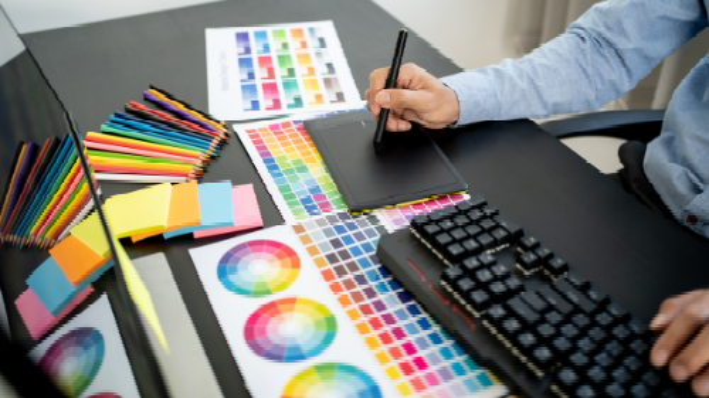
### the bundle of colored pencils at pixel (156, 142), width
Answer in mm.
108 mm

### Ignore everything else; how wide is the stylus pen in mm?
14 mm

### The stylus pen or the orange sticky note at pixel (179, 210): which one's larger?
the stylus pen

